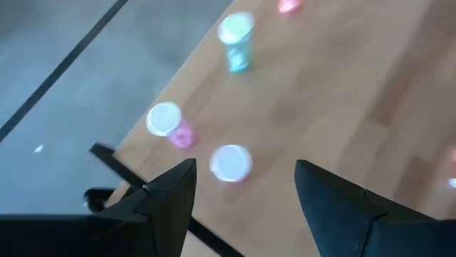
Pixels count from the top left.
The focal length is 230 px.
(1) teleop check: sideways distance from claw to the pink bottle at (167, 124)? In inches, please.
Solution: left 2.3 in
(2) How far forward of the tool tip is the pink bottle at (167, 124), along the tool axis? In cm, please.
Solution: 7.3 cm
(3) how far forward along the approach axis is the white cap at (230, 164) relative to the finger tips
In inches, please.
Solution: 2.0 in
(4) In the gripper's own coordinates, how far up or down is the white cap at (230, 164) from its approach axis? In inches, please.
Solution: down 0.9 in
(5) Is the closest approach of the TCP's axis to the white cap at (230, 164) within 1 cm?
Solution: no
